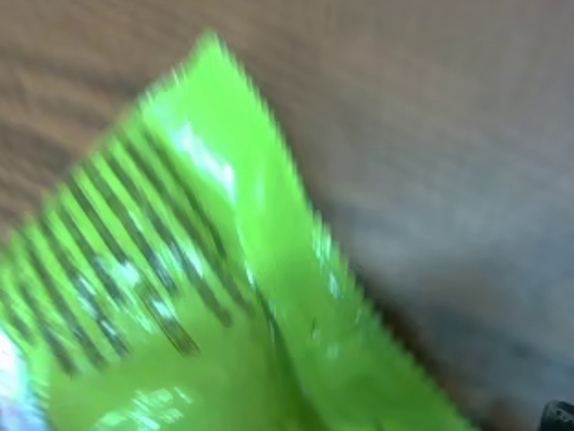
Q1. please estimate depth for the point at (x=497, y=69)
Use centimetres. Just the number.
A1. 14.0

Q2. In this picture, how far from the camera is the point at (x=94, y=170)? Use centimetres. Just the number.
A2. 12.7

Q3. What distance separates the point at (x=313, y=282) from the camera? Use centimetres. Just the number.
A3. 12.4

Q4. What depth would a depth sensor at the camera report for the point at (x=547, y=389)? Use centimetres. Just the number.
A4. 12.3

